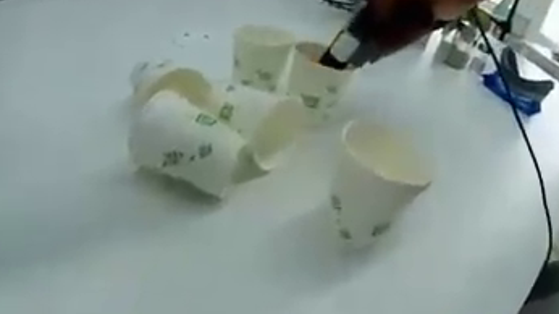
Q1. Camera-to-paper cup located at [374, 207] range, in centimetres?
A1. 22.8

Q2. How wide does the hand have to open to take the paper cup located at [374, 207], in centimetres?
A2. 5.6

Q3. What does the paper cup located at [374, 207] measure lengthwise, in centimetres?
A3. 8.8

